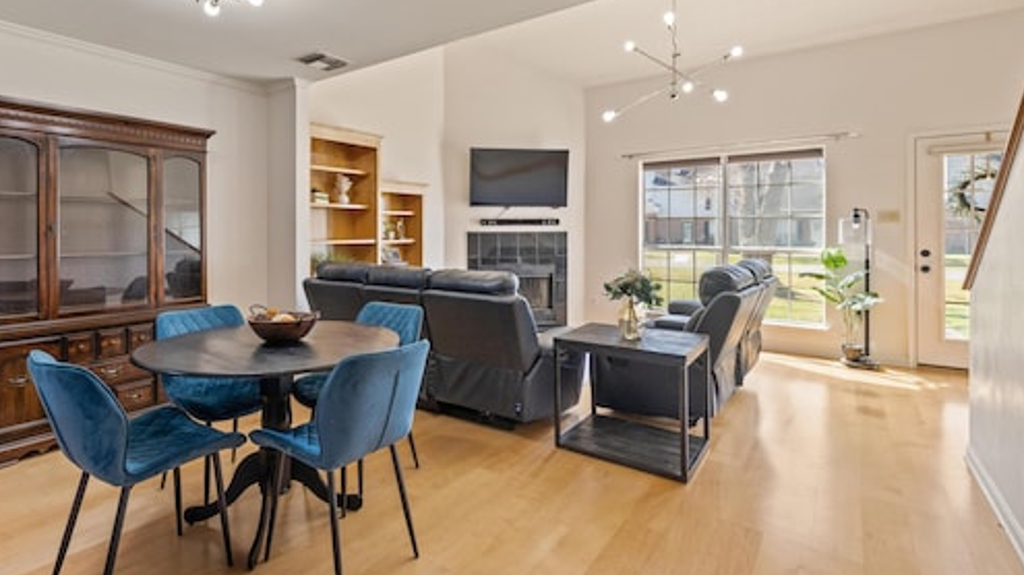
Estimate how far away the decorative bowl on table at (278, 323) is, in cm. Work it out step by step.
Endpoints: (247, 321), (314, 327)
Physical size ≈ 28.7 cm
Size in pixels = √((314 − 247)² + (327 − 321)²) = 67 px
Focal length ≈ 530 px
Depth = focal length × physical size ÷ size in pixels = 530 × 28.7 ÷ 67 = 227.0 cm
